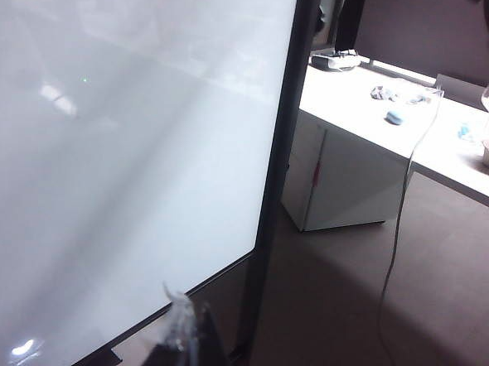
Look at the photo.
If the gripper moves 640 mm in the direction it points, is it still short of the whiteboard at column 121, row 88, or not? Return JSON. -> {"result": false}
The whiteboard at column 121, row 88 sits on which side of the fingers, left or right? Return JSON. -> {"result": "left"}
